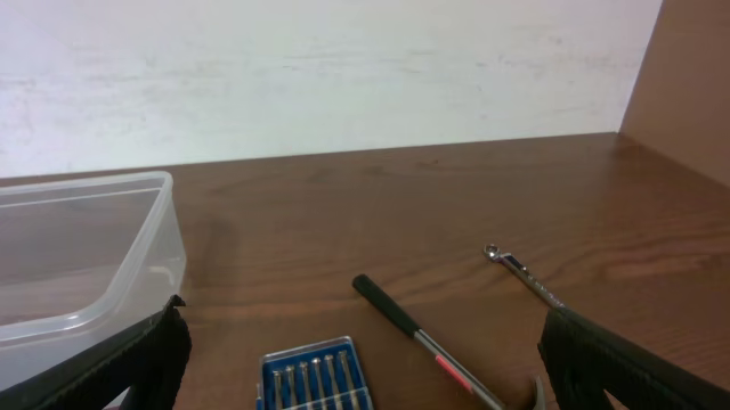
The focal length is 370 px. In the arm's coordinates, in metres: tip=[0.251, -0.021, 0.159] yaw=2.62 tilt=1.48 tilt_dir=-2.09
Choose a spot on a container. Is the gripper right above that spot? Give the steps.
Container: pixel (92, 252)
Spot straight below the gripper: below the image
Offset right in the image: about -0.269 m
Offset up in the image: about 0.221 m
Image right, in the arm's axes = (cos(yaw), sin(yaw)) = (cos(2.62), sin(2.62)) = (-0.867, 0.498)
Image up, in the arm's axes = (-sin(yaw), cos(yaw)) = (-0.498, -0.867)
Move = offset right * image right + offset up * image up = -0.269 * (-0.867, 0.498) + 0.221 * (-0.498, -0.867) = (0.123, -0.326) m
New position = tip + move = (0.251, -0.021) + (0.123, -0.326) = (0.374, -0.347) m
Length of the move = sqrt(0.123^2 + (-0.326)^2) = 0.348 m
Lined up (within 0.02 m)? 0.348 >= 0.02, so no
